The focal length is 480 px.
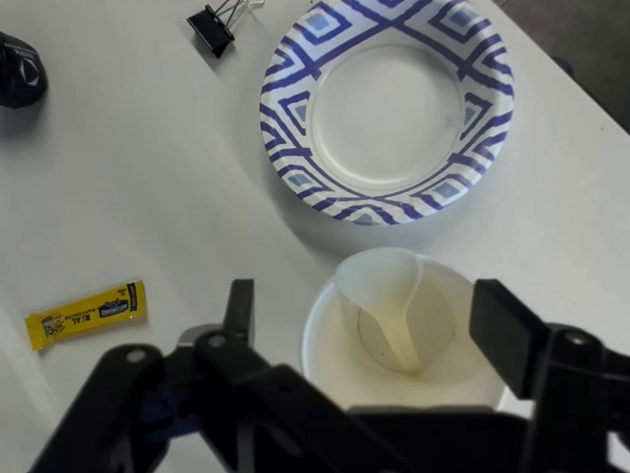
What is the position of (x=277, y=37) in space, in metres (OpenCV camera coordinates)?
(-0.028, -0.144, 0.347)

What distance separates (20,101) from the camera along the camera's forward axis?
0.365m

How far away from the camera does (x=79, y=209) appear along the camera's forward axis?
1.222 ft

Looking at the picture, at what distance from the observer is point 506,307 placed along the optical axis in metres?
0.144

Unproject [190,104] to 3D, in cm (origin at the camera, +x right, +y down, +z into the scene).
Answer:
(-9.4, -10.0, 35.8)

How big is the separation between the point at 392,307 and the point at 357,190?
0.115 m

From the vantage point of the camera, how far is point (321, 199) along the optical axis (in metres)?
0.296

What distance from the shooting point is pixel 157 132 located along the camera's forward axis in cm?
36.2

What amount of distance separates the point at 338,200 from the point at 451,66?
0.113 metres

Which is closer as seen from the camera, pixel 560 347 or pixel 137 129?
pixel 560 347

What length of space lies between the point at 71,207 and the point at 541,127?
344mm

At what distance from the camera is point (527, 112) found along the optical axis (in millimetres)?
312

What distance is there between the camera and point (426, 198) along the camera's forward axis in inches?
11.28

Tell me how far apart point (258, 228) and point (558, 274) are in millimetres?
193

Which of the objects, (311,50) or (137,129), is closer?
(311,50)

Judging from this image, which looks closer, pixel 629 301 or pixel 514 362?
pixel 514 362

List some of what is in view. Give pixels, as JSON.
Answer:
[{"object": "spoon", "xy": [384, 294]}]

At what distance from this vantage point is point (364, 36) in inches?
12.72
